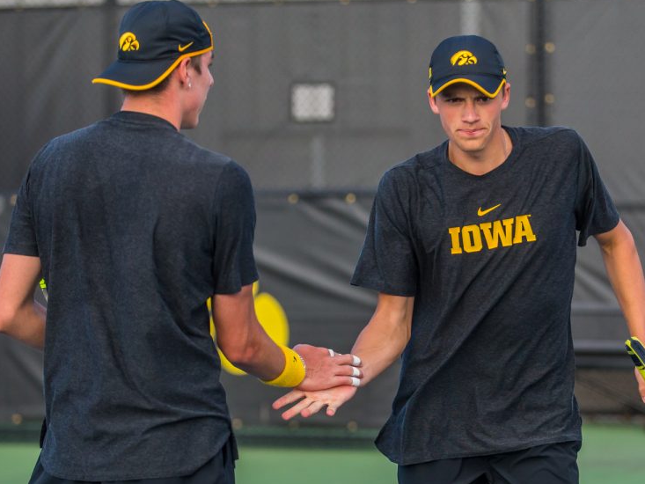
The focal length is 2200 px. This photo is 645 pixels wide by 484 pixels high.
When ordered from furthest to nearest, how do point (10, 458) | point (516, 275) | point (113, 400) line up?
point (10, 458), point (516, 275), point (113, 400)

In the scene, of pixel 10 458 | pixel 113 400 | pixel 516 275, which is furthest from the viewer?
pixel 10 458

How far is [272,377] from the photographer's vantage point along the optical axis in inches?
246

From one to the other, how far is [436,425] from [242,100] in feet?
25.7

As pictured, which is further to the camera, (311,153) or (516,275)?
(311,153)

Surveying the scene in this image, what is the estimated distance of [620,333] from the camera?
1415cm

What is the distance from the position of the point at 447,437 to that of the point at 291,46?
789cm

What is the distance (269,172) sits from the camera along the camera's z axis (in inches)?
558

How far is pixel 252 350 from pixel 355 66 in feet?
27.8

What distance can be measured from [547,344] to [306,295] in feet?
24.7

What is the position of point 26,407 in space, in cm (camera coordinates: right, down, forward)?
(-195, 109, 1452)

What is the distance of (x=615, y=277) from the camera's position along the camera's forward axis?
7.18 meters

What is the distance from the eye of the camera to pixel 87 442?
209 inches

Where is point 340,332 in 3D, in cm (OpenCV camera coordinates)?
(11, 58, 1404)

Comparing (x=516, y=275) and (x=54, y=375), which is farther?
(x=516, y=275)

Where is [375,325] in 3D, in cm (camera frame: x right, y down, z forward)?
(17, 26, 688)

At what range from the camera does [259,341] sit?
5.79 metres

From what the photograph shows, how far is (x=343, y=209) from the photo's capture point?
552 inches

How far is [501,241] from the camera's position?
6.52 m

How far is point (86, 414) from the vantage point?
5294 millimetres

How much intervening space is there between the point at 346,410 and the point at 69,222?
8.98 m

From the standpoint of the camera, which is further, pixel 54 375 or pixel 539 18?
pixel 539 18

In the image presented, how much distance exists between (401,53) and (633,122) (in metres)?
1.55
